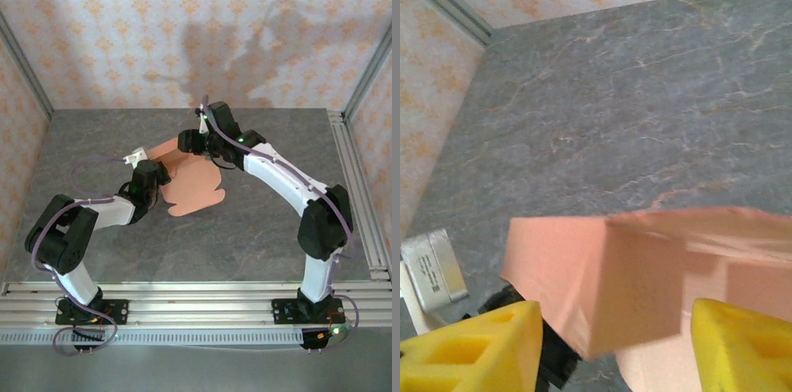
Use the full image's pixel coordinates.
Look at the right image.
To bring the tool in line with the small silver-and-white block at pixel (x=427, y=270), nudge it left.
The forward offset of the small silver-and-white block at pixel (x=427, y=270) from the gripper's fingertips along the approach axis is 6.4 centimeters.
